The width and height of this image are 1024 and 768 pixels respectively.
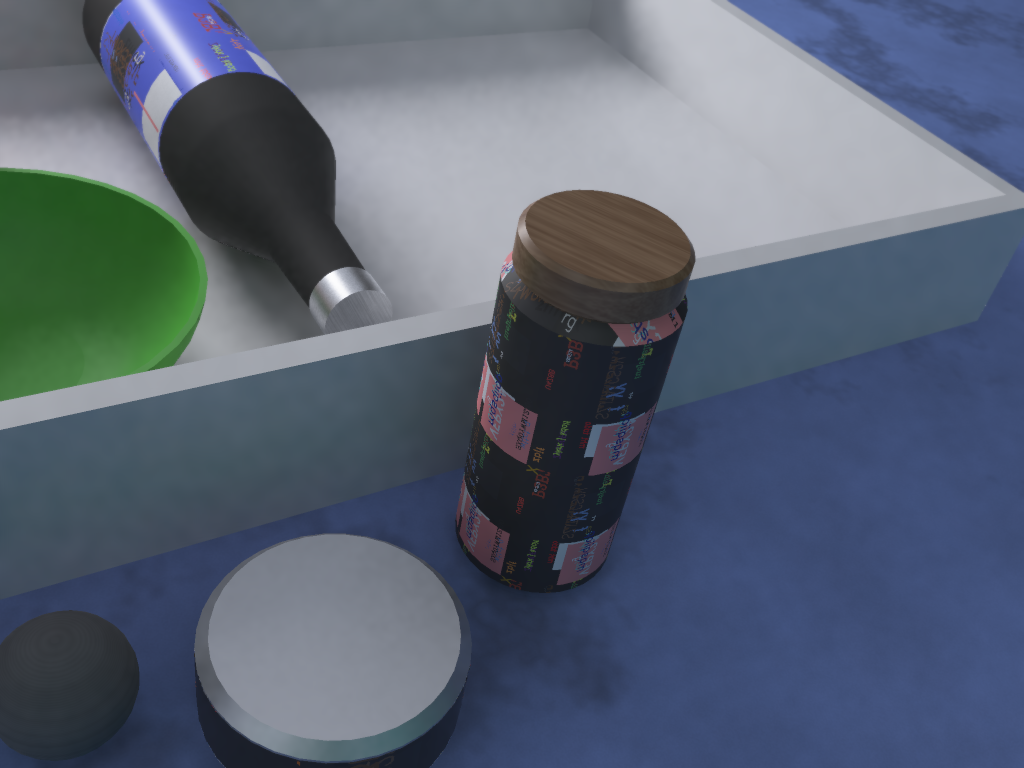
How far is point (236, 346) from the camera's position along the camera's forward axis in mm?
476

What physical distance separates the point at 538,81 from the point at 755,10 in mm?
293

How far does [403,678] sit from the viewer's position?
12.69 inches

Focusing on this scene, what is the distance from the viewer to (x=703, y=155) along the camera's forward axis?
0.693m

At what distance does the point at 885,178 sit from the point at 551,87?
238mm

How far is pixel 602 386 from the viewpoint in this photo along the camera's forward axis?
1.082 feet

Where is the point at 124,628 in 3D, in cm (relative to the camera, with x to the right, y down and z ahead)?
(-13.0, 8.2, 36.1)

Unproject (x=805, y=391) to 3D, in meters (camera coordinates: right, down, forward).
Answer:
(0.143, 0.004, 0.522)

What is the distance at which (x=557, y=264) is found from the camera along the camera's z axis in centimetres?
31.3

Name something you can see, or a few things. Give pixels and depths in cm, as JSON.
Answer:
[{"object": "jar", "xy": [570, 385], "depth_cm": 33.0}, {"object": "can", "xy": [331, 658], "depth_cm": 32.4}]

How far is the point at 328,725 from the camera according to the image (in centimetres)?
30.6

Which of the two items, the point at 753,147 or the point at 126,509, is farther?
the point at 753,147

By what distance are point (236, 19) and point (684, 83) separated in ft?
0.991

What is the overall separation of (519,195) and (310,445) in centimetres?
27.2

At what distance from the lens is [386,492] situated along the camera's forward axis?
42.7 centimetres

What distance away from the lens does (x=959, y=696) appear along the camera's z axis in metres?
0.395

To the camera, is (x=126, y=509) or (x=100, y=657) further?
(x=126, y=509)

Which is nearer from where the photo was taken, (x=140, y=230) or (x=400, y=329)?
(x=400, y=329)
